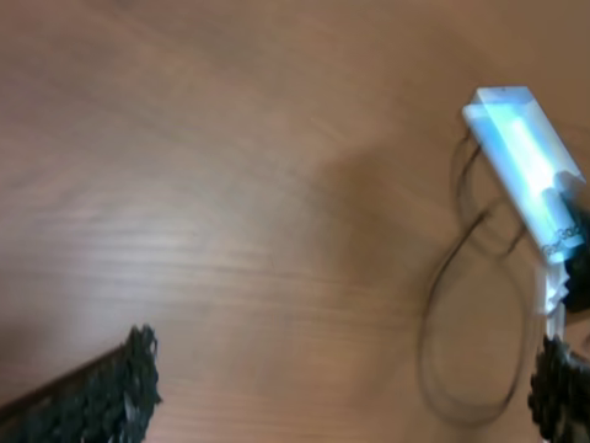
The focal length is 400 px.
- camera range to the phone: 13.8 in
